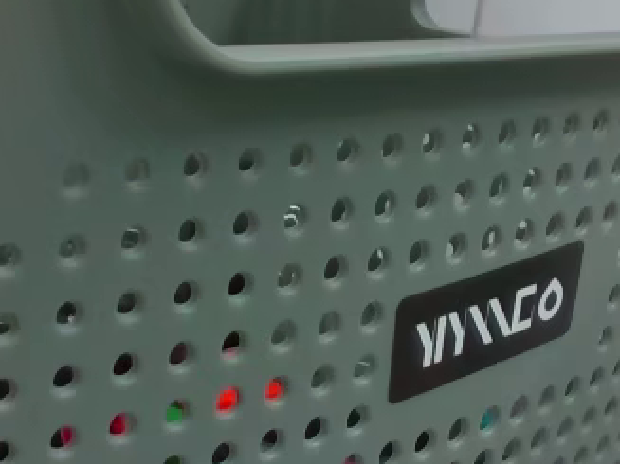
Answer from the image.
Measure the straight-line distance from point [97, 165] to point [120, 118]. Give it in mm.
7 millimetres
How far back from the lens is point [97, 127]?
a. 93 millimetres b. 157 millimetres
b
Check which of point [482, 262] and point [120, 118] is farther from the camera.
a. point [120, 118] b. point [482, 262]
b
